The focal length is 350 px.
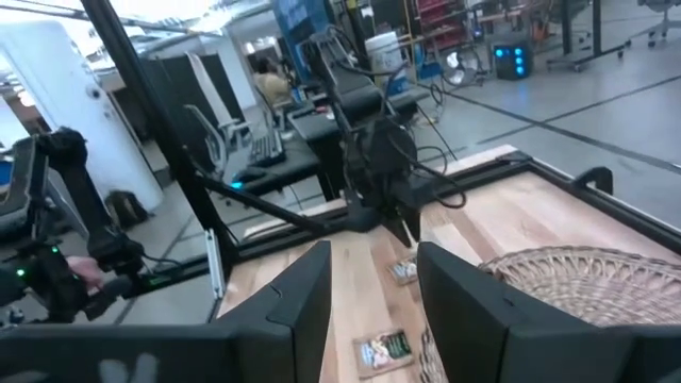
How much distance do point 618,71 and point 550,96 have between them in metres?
0.77

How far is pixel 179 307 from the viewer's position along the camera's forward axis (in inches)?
28.86

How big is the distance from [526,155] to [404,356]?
58.8 cm

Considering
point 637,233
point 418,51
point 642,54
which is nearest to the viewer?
point 637,233

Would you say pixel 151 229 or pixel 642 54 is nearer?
pixel 151 229

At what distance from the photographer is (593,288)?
0.46 metres

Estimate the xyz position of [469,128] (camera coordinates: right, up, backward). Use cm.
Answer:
(126.3, 63.8, -339.6)

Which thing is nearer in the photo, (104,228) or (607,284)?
(607,284)

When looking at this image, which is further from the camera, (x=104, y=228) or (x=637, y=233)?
(x=104, y=228)

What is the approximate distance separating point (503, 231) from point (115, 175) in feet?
13.18

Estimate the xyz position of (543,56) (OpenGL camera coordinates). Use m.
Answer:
(2.632, 1.774, -4.474)

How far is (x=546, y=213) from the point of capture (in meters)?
0.63

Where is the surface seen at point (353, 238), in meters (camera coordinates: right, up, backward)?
(0.027, -0.100, -0.756)

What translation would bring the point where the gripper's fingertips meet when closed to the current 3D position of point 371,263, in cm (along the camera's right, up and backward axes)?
(4.8, -11.6, -55.3)

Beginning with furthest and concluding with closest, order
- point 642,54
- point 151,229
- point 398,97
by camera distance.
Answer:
point 642,54, point 151,229, point 398,97

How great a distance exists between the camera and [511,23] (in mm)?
4569

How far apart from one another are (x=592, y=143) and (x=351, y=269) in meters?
2.63

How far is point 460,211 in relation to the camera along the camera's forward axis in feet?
2.38

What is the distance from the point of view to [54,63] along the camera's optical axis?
3.21 m

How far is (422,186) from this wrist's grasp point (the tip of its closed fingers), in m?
0.42

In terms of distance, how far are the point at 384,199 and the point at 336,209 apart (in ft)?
1.11

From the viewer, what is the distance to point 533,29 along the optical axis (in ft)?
14.67

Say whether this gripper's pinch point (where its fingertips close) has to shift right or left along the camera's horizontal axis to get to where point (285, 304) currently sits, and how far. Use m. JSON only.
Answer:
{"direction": "left", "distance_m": 0.021}

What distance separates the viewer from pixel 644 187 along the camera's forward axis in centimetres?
190.6

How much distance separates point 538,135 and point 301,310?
329.7 cm

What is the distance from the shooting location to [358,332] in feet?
1.70

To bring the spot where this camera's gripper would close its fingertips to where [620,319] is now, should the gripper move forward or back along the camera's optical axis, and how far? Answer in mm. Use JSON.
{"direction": "forward", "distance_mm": 298}
